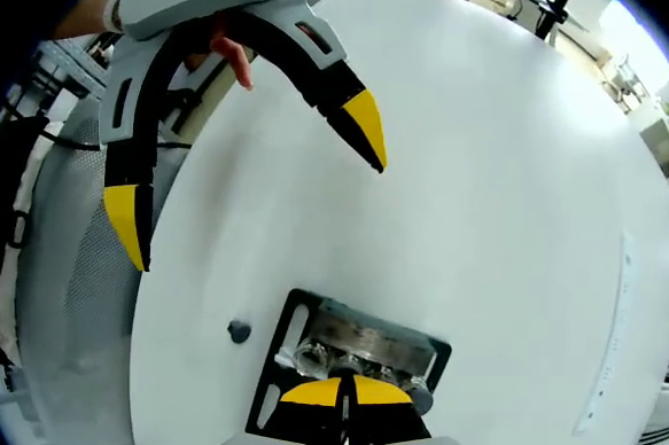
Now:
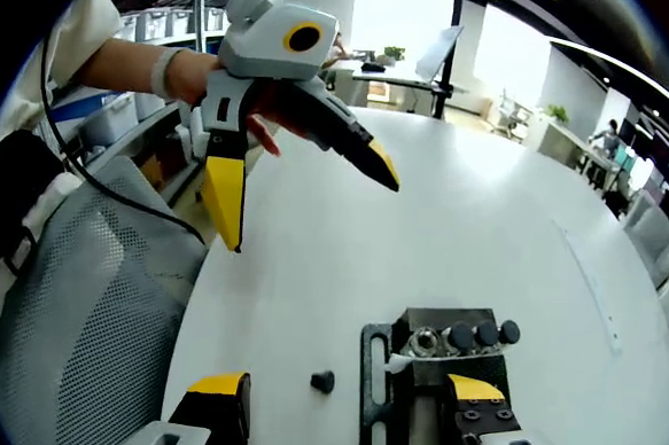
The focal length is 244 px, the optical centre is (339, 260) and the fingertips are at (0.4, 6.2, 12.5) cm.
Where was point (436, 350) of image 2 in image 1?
[323, 372]
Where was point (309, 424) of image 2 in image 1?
[216, 365]
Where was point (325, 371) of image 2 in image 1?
[242, 323]
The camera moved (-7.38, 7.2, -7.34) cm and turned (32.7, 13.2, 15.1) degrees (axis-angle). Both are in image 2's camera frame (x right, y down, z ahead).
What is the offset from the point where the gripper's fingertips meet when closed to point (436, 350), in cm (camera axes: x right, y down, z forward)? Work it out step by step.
In image 1: (323, 372)
Lens distortion: significant, but it mostly cancels in the depth
Corrected for the turn = (323, 372) rotated by (-32.7, -13.2, -15.1) degrees = (313, 664)
Disparity in y = 664 - 350 = 314 px
Pixels from centre = 664 - 260 = 404 px
Depth = (focal length × move down - pixels from centre × move ahead) / disparity = (244 × 7.2 - 404 × (-7.34)) / 314 = (1756.8 - (-2965.36)) / 314 = 4722.16 / 314 = 15.0 cm
Right of the camera ≈ 6.7 cm
Down from the camera ≈ 6.2 cm
Offset = (right, down, depth) - fingertips = (6.7, 6.2, 15.0) - (0.4, 6.2, 12.5) = (6.3, 0.0, 2.5) cm
If I closed now, would that point be between the fingertips? no
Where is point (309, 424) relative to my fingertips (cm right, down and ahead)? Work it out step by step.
In image 1: (216, 365)
Lens distortion: significant, but it mostly cancels in the depth
Corrected for the turn = (216, 365) rotated by (-32.7, -13.2, -15.1) degrees = (82, 791)
Disparity in y = 791 - 424 = 367 px
Pixels from centre = 791 - 260 = 531 px
Depth = (focal length × move down - pixels from centre × move ahead) / disparity = (244 × 7.2 - 531 × (-7.34)) / 367 = (1756.8 - (-3897.54)) / 367 = 5654.34 / 367 = 15.4 cm
Right of the camera ≈ -2.3 cm
Down from the camera ≈ 12.5 cm
Offset = (right, down, depth) - fingertips = (-2.3, 12.5, 15.4) - (0.4, 6.2, 12.5) = (-2.7, 6.3, 2.9) cm
If I closed now, would that point be between the fingertips? no
